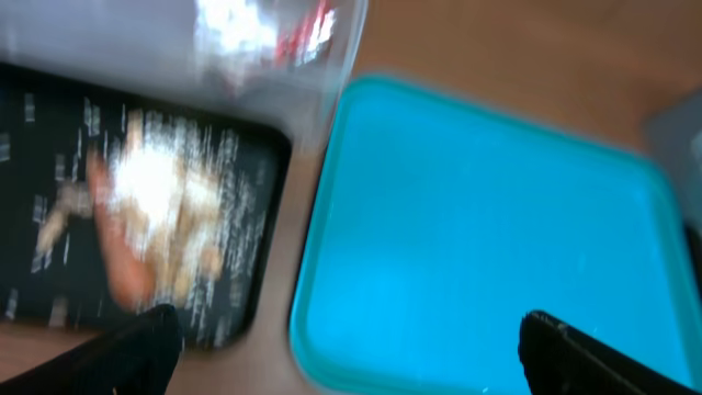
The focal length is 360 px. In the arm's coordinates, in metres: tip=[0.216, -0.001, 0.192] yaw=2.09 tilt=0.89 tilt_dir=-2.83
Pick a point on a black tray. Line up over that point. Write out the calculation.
Black tray: pixel (42, 98)
Spot straight below the gripper: (284, 342)
Gap right in the image ~ -0.219 m
Gap up in the image ~ 0.189 m
Image right, in the arm's axes = (cos(yaw), sin(yaw)) = (cos(2.09), sin(2.09)) = (-0.496, 0.868)
Image up, in the arm's axes = (-sin(yaw), cos(yaw)) = (-0.868, -0.496)
Move = gap right * image right + gap up * image up = -0.219 * (-0.496, 0.868) + 0.189 * (-0.868, -0.496) = (-0.055, -0.284) m
Goal = tip + move = (0.216, -0.001) + (-0.055, -0.284) = (0.161, -0.285) m
Length of the move = sqrt((-0.055)**2 + (-0.284)**2) = 0.289 m
Lined up before the move (within 0.02 m)? 0.289 >= 0.02, so no
